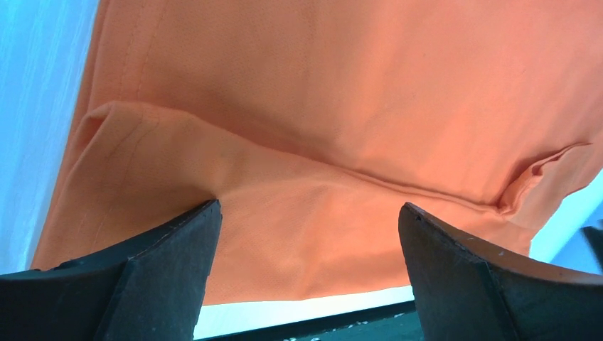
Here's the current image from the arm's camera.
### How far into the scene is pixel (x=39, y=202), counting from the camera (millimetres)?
about 114 mm

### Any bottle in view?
no

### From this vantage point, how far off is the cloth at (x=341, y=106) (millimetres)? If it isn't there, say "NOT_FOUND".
about 159 mm

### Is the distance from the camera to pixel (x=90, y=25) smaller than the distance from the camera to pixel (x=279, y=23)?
yes

